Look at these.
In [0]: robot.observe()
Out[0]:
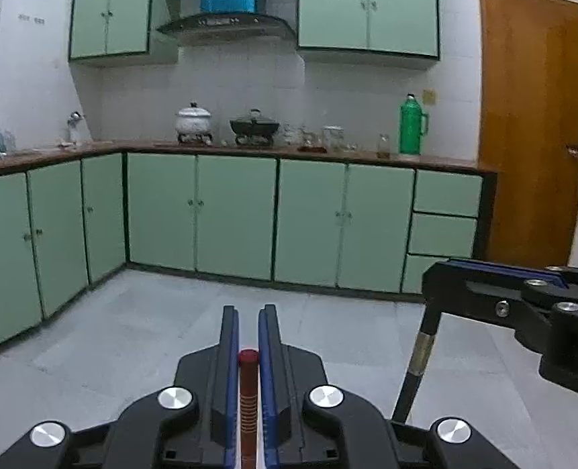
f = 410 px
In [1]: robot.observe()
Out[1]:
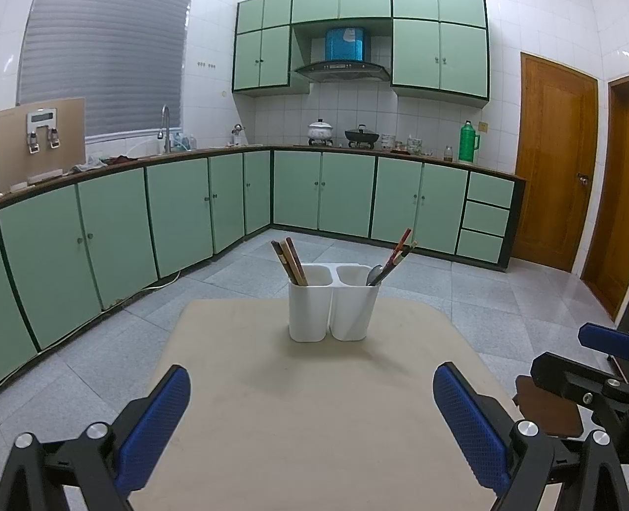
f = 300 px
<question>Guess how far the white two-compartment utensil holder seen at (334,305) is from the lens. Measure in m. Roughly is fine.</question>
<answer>0.5 metres</answer>
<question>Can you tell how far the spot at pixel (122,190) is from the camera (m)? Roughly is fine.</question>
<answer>1.3 metres</answer>
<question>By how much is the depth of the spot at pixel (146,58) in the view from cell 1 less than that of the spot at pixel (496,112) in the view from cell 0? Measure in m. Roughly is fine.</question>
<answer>0.7 metres</answer>
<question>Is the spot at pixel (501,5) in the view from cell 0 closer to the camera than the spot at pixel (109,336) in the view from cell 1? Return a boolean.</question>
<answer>false</answer>
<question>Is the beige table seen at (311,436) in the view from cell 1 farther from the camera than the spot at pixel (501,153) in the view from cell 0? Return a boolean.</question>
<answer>false</answer>
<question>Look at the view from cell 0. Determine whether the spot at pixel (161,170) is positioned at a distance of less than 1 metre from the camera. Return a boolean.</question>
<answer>false</answer>
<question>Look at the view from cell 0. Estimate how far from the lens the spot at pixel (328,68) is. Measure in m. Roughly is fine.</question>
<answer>2.5 metres</answer>
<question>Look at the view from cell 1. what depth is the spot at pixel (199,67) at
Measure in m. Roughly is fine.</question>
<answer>2.2 metres</answer>
